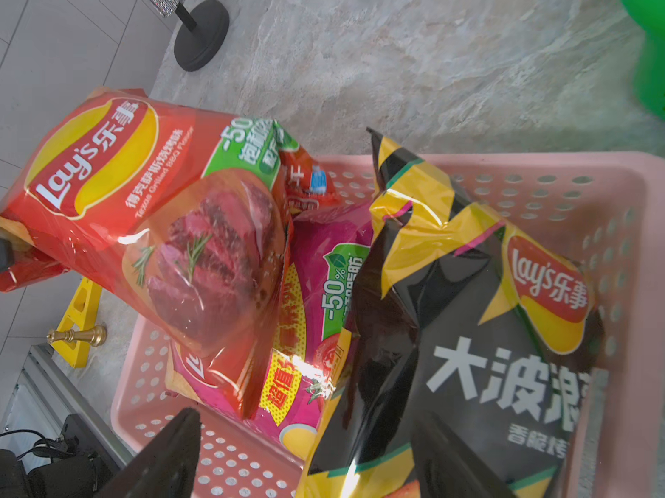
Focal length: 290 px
To be horizontally centred in the photo, the orange-red bag at (154, 194) would need to move right.
The sideways direction that takes the gripper away from the pink basket at (599, 205) is left.
